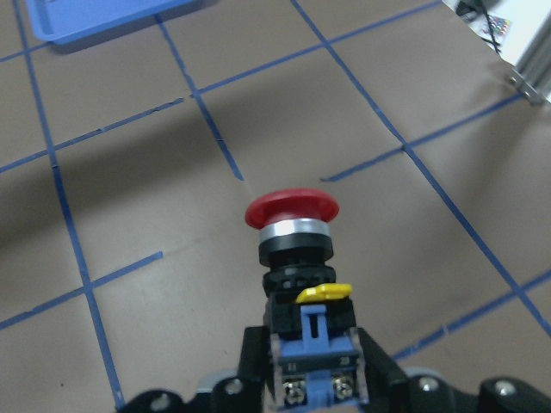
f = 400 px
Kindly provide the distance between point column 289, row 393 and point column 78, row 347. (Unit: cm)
Straight line: 43.9 centimeters.
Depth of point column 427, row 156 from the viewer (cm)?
Maybe 57.4 centimeters.
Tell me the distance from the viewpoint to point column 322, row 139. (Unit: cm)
Looks like 59.5 centimeters.
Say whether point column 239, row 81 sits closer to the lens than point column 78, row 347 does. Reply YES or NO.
NO.
